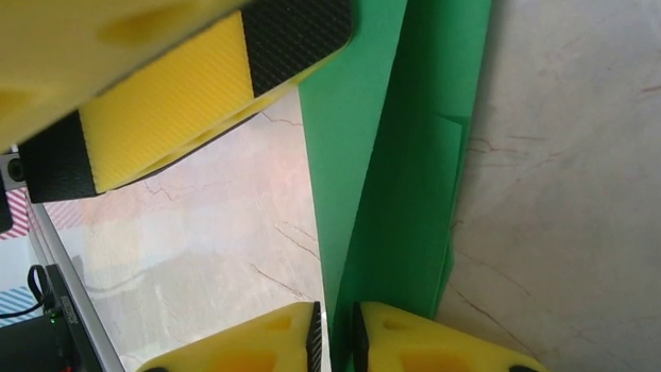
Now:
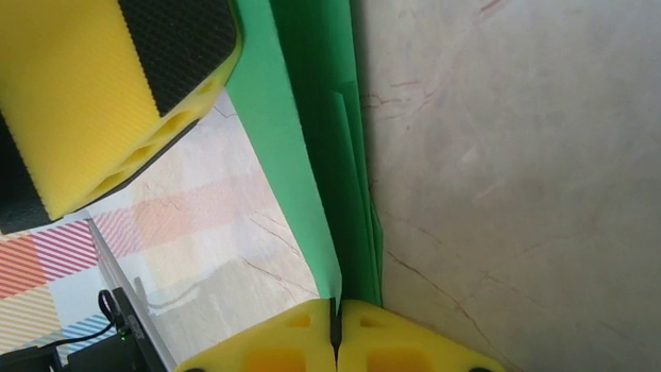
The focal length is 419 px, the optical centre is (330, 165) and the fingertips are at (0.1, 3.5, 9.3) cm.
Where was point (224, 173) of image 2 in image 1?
[251, 176]
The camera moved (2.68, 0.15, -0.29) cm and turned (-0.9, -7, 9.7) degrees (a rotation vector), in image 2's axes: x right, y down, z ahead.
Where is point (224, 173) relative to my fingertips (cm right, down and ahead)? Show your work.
Match in image 1: (251, 176)
Lens distortion: small
Corrected for the turn = (251, 176) rotated by (0.9, 7, -9.7) degrees = (305, 178)
Parallax in x = 305 - 224 = 81 px
Pixels from centre = 305 - 330 = -25 px
Depth = (focal length * move right - pixels from centre * move ahead) / parallax = (419 * 2.68 - (-25) * (-0.29)) / 81 = (1122.92 - 7.25) / 81 = 1115.67 / 81 = 13.8 cm
Right of the camera = (x - centre x) * depth / focal length = (224 - 330) * 13.8 / 419 = -3.5 cm
Down from the camera = (y - centre y) * depth / focal length = (173 - 165) * 13.8 / 419 = 0.3 cm
From the fingertips = (right, down, depth) - fingertips = (-3.5, 0.3, 13.8) - (0.1, 3.5, 9.3) = (-3.6, -3.2, 4.5) cm
If I closed now, would that point be between the fingertips? no
